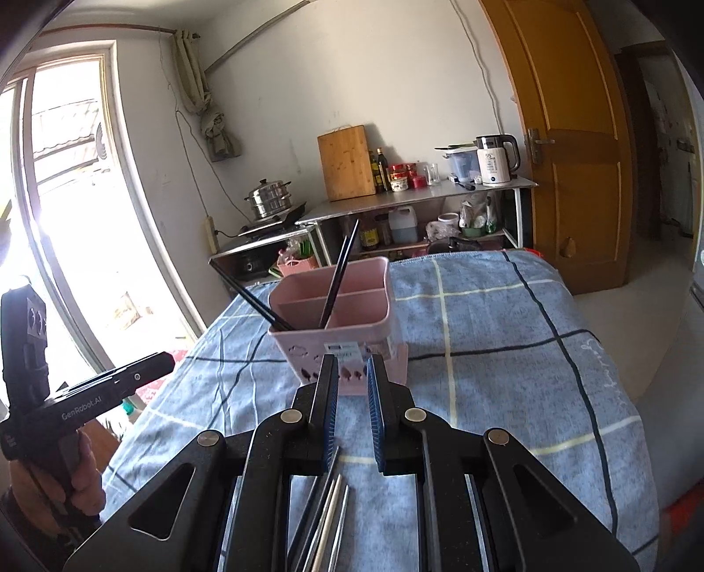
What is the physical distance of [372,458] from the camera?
24.6 centimetres

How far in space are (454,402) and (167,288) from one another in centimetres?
158.4

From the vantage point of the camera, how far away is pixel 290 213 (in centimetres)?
145.0

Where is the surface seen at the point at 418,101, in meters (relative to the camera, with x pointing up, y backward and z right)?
(1.134, -1.249, 0.396)

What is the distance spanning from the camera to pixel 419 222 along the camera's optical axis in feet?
5.207

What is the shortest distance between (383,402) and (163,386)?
560 mm

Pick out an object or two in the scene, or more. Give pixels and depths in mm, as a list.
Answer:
- blue checked tablecloth (506,352): 308 mm

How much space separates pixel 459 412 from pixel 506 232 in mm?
1410

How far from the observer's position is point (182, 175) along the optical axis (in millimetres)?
1294

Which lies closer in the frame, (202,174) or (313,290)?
(313,290)

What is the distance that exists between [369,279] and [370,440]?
196mm

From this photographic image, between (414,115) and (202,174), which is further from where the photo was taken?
(202,174)

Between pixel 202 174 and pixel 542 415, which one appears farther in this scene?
pixel 202 174

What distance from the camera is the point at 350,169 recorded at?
1.510m

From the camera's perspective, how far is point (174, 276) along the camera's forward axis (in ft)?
4.347

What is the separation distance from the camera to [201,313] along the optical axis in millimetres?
1466

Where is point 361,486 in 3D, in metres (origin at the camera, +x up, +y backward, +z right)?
(-0.189, -0.219, 0.011)

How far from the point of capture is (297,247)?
1.470 meters
